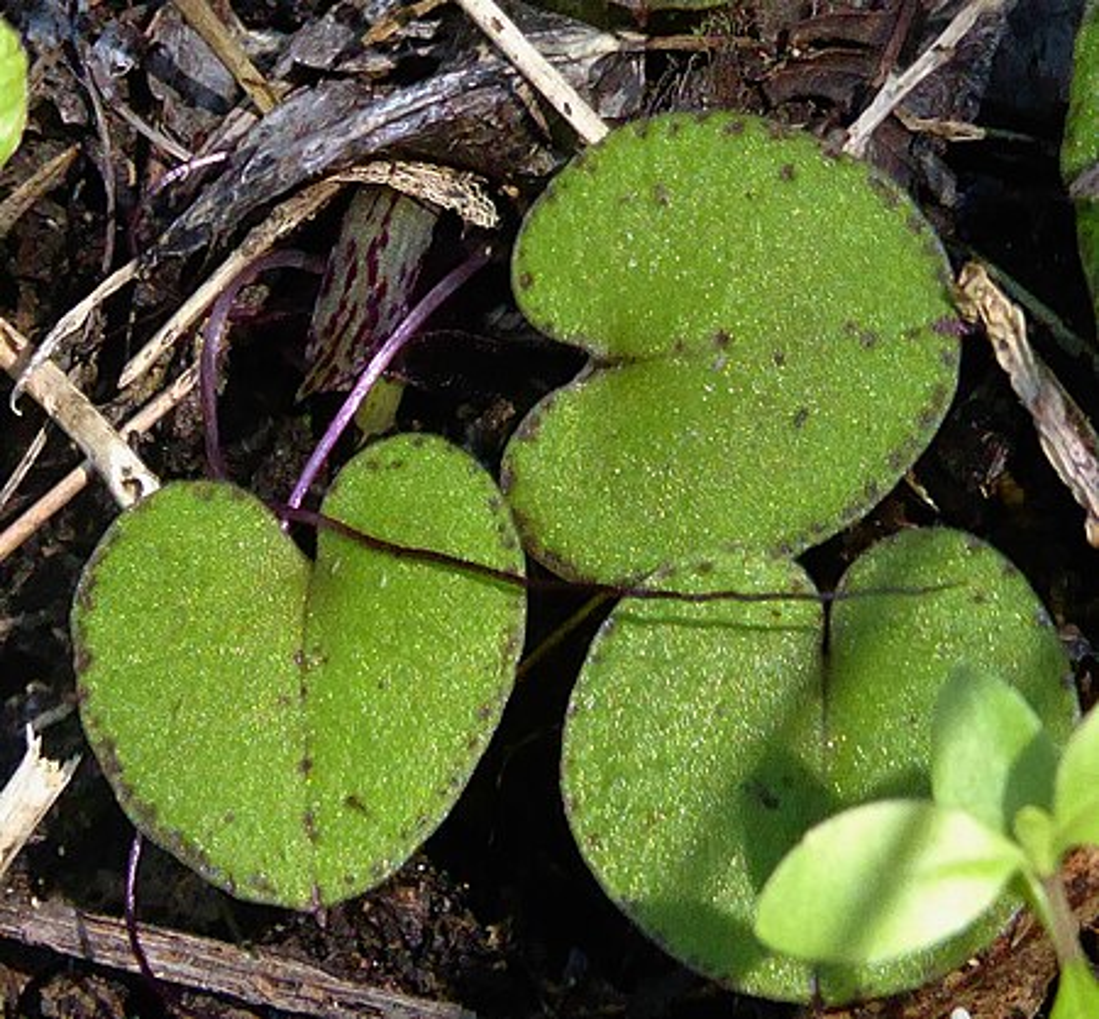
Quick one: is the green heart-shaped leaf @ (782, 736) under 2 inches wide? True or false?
True.
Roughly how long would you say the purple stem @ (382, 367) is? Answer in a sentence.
I'd put the purple stem @ (382, 367) at 0.7 inches.
